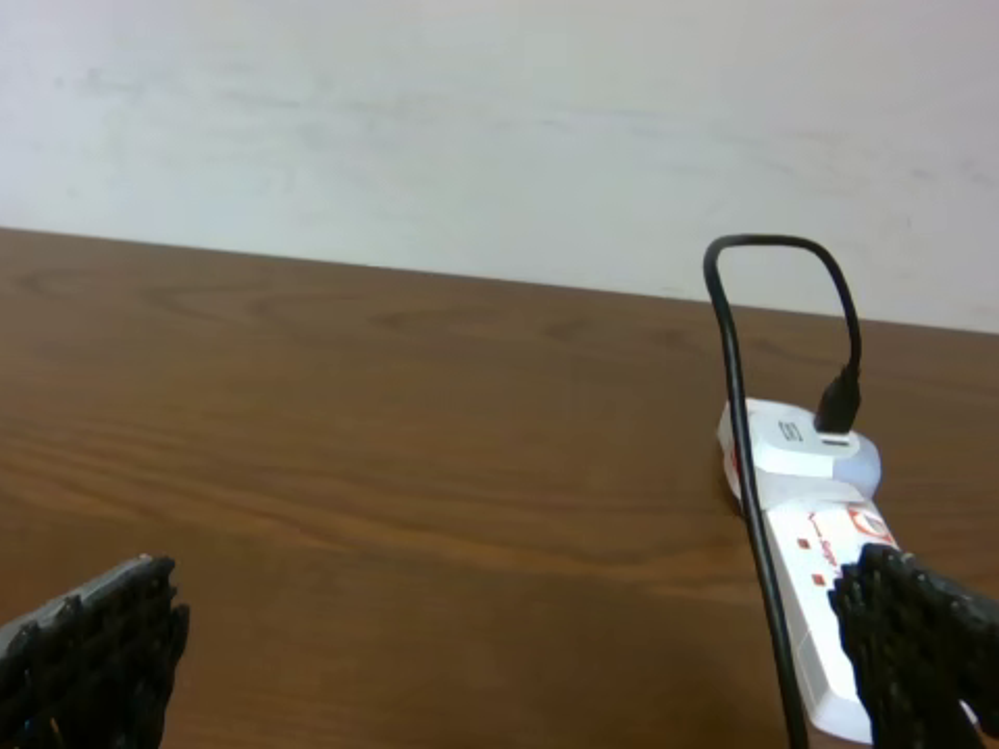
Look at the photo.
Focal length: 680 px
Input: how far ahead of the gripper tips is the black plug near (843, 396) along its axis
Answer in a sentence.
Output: In the pointing direction, the distance still to close between the jaws and the black plug near (843, 396) is 225 millimeters.
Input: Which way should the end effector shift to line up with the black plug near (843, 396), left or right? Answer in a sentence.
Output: Compared with the jaws, the black plug near (843, 396) is off to the right.
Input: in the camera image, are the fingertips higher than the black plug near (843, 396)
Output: No.
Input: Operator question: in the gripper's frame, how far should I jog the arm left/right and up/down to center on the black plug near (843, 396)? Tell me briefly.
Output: You'd move 171 millimeters right and 77 millimeters down.
